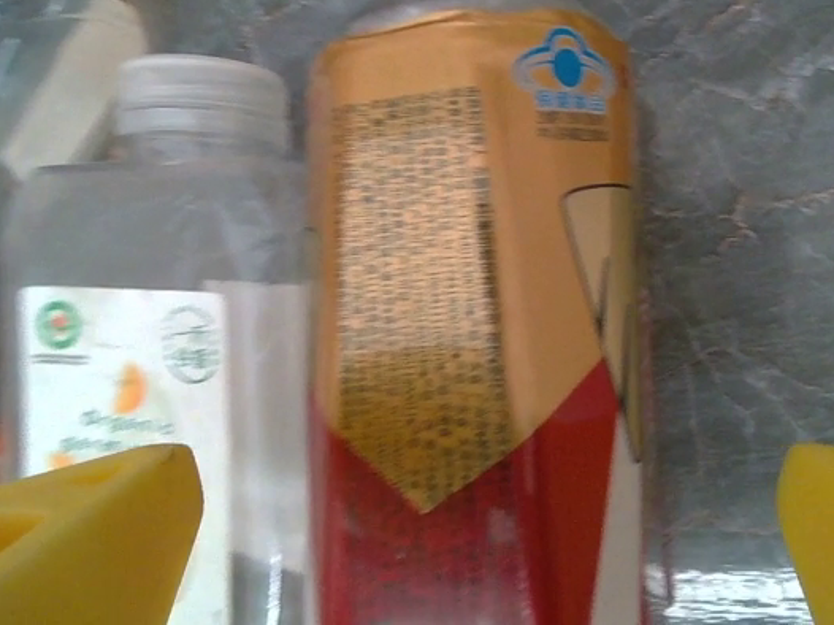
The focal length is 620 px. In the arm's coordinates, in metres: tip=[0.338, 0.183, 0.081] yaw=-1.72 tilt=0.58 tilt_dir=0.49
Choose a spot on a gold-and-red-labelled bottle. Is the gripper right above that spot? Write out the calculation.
Gold-and-red-labelled bottle: at (471, 324)
Going straight down, the gripper lands at: (492, 467)
Offset right in the image ≈ -0.004 m
Offset up in the image ≈ 0.022 m
Image right, in the arm's axes = (cos(yaw), sin(yaw)) = (cos(-1.72), sin(-1.72)) = (-0.149, -0.989)
Image up, in the arm's axes = (-sin(yaw), cos(yaw)) = (0.989, -0.149)
Move = offset right × image right + offset up × image up = -0.004 × (-0.149, -0.989) + 0.022 × (0.989, -0.149) = (0.022, 0.001) m
Target = tip + move = (0.338, 0.183) + (0.022, 0.001) = (0.360, 0.184) m
Length of the move = √(0.022² + 0.001²) = 0.022 m
Lined up (within 0.02 m)? 0.022 ≥ 0.02, so no
